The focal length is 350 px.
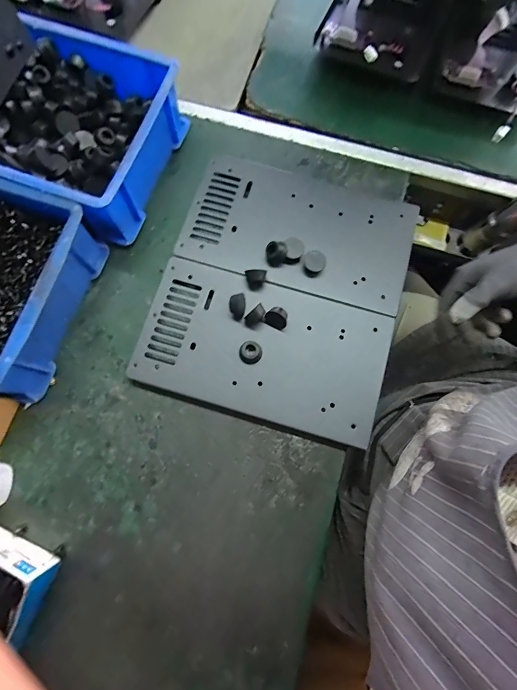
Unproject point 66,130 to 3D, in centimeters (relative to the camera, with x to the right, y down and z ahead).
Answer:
(-22.6, -25.3, 41.6)

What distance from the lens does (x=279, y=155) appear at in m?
0.458

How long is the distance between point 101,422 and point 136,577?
0.157 meters

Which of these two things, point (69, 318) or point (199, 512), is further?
point (69, 318)

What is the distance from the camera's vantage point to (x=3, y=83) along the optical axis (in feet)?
1.163

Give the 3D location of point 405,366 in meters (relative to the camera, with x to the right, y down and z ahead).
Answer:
(0.236, 0.035, 0.565)

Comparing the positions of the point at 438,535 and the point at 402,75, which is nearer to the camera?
the point at 438,535

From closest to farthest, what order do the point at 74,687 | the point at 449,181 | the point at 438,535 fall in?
the point at 438,535 → the point at 74,687 → the point at 449,181

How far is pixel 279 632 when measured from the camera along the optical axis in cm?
33.5

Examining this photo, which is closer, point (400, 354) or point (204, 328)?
point (204, 328)

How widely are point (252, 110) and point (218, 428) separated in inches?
16.73

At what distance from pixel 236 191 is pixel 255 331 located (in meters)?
0.180

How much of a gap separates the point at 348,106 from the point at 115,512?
580 mm

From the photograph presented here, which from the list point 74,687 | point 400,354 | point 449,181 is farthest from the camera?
point 400,354

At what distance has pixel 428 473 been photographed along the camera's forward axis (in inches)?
11.64

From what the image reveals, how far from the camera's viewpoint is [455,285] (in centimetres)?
41.7

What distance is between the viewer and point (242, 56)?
0.502m

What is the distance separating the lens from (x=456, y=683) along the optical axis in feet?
0.592

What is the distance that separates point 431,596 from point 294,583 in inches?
6.57

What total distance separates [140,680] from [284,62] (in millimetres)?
729

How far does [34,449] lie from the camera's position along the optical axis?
375mm

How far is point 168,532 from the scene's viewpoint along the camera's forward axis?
0.356 meters

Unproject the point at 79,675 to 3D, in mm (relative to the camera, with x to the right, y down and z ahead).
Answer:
(-168, 308, 330)
